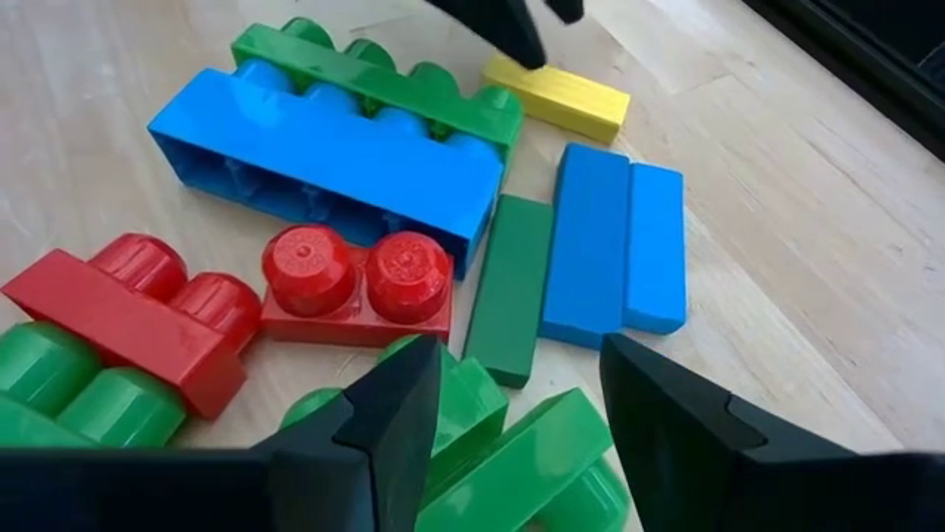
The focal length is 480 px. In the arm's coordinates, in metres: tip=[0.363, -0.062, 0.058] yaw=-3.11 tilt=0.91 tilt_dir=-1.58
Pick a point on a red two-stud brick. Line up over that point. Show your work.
Red two-stud brick: pixel (355, 281)
Going straight down, the gripper lands at: (507, 397)
Offset right in the image ≈ -0.049 m
Offset up in the image ≈ 0.039 m
Image right, in the arm's axes = (cos(yaw), sin(yaw)) = (cos(-3.11), sin(-3.11)) = (-1.000, -0.032)
Image up, in the arm's axes = (-sin(yaw), cos(yaw)) = (0.032, -1.000)
Move = offset right * image right + offset up * image up = -0.049 * (-1.000, -0.032) + 0.039 * (0.032, -1.000) = (0.050, -0.037) m
New position = tip + move = (0.363, -0.062) + (0.050, -0.037) = (0.413, -0.099) m
Distance to move = sqrt(0.050^2 + (-0.037)^2) = 0.062 m
Lined up before moving (within 0.02 m)? 0.062 >= 0.02, so no
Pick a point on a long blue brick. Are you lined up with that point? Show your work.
Long blue brick: pixel (318, 164)
Going straight down, the gripper lands at: (507, 397)
Offset right in the image ≈ -0.066 m
Offset up in the image ≈ 0.081 m
Image right, in the arm's axes = (cos(yaw), sin(yaw)) = (cos(-3.11), sin(-3.11)) = (-1.000, -0.032)
Image up, in the arm's axes = (-sin(yaw), cos(yaw)) = (0.032, -1.000)
Move = offset right * image right + offset up * image up = -0.066 * (-1.000, -0.032) + 0.081 * (0.032, -1.000) = (0.069, -0.079) m
New position = tip + move = (0.363, -0.062) + (0.069, -0.079) = (0.432, -0.141) m
Distance to move = sqrt(0.069^2 + (-0.079)^2) = 0.105 m
Lined up (within 0.02 m)? 0.105 >= 0.02, so no
